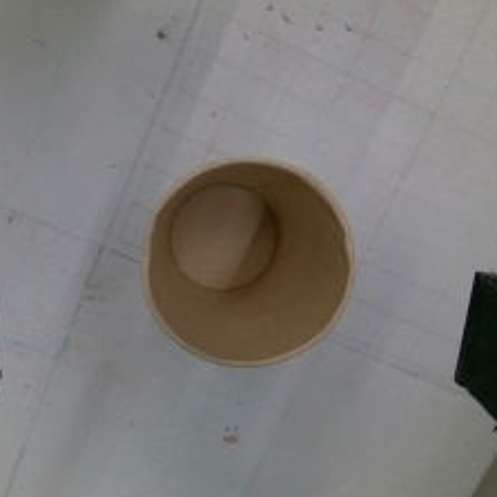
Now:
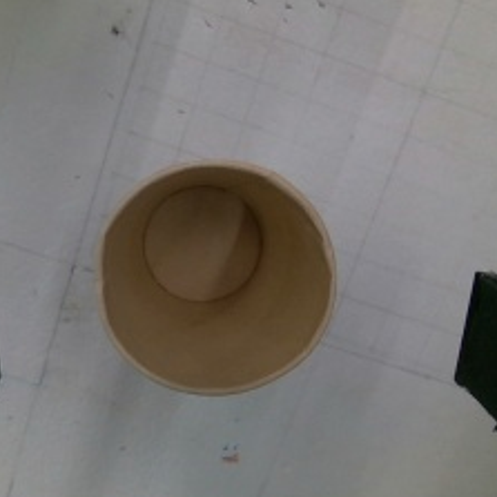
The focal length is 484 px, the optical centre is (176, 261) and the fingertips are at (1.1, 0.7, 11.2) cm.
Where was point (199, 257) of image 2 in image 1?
[219, 249]
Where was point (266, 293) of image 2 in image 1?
[281, 284]
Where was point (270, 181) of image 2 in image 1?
[305, 181]
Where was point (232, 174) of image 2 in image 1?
[267, 173]
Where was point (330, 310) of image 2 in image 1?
[346, 300]
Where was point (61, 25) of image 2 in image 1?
[111, 25]
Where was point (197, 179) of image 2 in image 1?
[231, 175]
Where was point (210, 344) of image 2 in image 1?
[230, 325]
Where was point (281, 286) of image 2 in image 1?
[298, 278]
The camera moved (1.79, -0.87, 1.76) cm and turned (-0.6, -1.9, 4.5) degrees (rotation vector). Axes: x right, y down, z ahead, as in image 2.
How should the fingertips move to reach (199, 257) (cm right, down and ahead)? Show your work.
Match in image 1: (219, 249)
Lens distortion: small
Corrected for the turn = (219, 249) rotated by (0.6, 1.9, -4.5) degrees = (234, 240)
Disparity in x = 234 - 199 = 35 px
Pixels from centre = 234 - 176 = 58 px
Depth = (focal length * move right - pixels from centre * move ahead) / disparity = (484 * 1.79 - 58 * 1.76) / 35 = (866.36 - 102.08) / 35 = 764.28 / 35 = 21.8 cm
Right of the camera = (x - centre x) * depth / focal length = (199 - 176) * 21.8 / 484 = 1.0 cm
Down from the camera = (y - centre y) * depth / focal length = (257 - 261) * 21.8 / 484 = -0.2 cm
Offset = (right, down, depth) - fingertips = (1.0, -0.2, 21.8) - (1.1, 0.7, 11.2) = (-0.1, -0.9, 10.6) cm
If I closed now, would that point be between the fingertips? no
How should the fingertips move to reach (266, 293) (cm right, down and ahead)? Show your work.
Match in image 1: (281, 284)
Lens distortion: small
Corrected for the turn = (281, 284) rotated by (0.6, 1.9, -4.5) degrees = (299, 270)
Disparity in x = 299 - 266 = 33 px
Pixels from centre = 299 - 176 = 123 px
Depth = (focal length * move right - pixels from centre * move ahead) / disparity = (484 * 1.79 - 123 * 1.76) / 33 = (866.36 - 216.48) / 33 = 649.88 / 33 = 19.7 cm
Right of the camera = (x - centre x) * depth / focal length = (266 - 176) * 19.7 / 484 = 3.7 cm
Down from the camera = (y - centre y) * depth / focal length = (293 - 261) * 19.7 / 484 = 1.3 cm
Offset = (right, down, depth) - fingertips = (3.7, 1.3, 19.7) - (1.1, 0.7, 11.2) = (2.6, 0.6, 8.5) cm
If I closed now, would that point be between the fingertips? no
